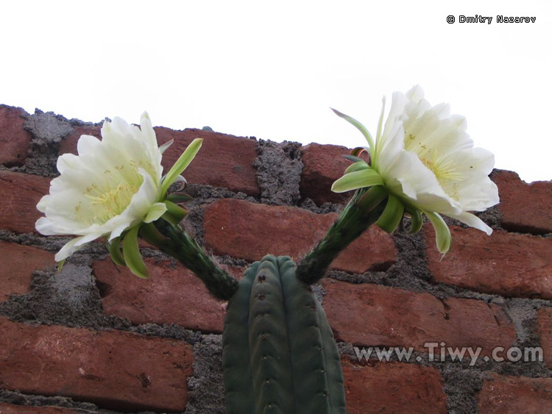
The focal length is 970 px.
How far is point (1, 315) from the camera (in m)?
1.079
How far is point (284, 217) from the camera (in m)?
1.228
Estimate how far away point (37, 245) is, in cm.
113.8
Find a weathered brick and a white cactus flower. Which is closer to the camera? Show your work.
Weathered brick: at (207, 162), depth ≈ 124.1 cm
White cactus flower: at (426, 164), depth ≈ 89.9 cm
Comparison: 89.9 < 124.1
Answer: white cactus flower
